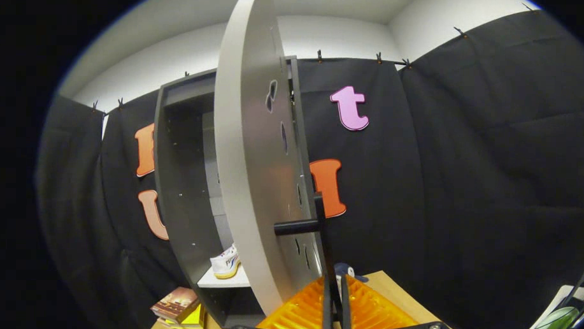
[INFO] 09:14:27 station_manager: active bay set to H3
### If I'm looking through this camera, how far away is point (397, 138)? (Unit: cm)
That's 83.1 cm.

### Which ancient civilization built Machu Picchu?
Machu Picchu was built by the Inca civilization in the 15th century.

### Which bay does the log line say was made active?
The log says the active bay was set to H3.

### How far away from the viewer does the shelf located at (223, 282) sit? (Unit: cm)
About 43.3 cm from the camera.

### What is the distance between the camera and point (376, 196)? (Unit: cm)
I'd estimate 80.6 cm.

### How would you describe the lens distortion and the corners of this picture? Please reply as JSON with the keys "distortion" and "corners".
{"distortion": "strong fisheye curving", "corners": "dark"}

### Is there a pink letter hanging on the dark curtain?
Yes, a pink letter t is hanging on the dark curtain.

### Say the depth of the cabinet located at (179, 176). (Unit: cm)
Somewhere near 53.4 cm.

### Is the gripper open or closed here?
The gripper's fingers look closed, or very nearly so.

